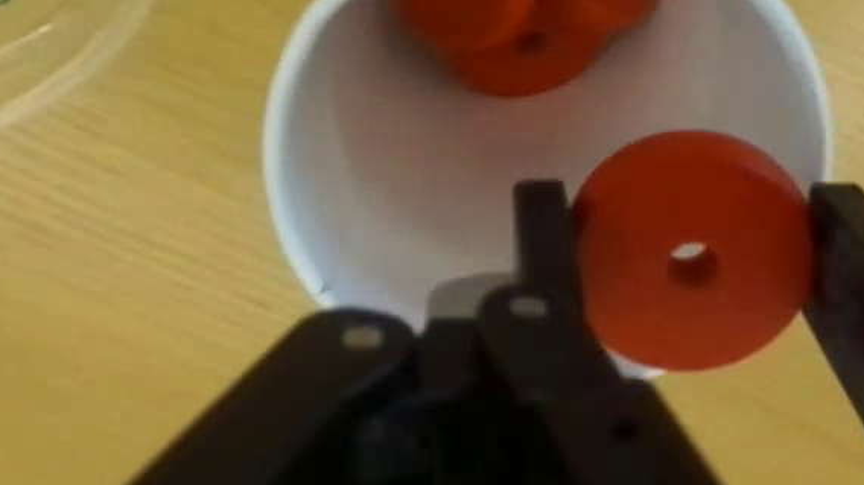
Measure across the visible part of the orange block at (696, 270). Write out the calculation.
Actual span ~ 3.6 cm
Opposite edges: (685, 132), (705, 370)
Apparent span = sqrt((705 - 685)**2 + (370 - 132)**2) = 239 px
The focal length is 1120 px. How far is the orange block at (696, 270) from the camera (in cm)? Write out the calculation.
Depth = focal length * actual span / apparent span = 1120 * 3.6 / 239 = 16.9 cm
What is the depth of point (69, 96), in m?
0.289
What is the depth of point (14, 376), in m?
0.331
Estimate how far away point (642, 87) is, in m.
0.256
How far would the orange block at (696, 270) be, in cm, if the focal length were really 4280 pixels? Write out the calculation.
Depth = focal length * actual span / apparent span = 4280 * 3.6 / 239 = 64.5 cm
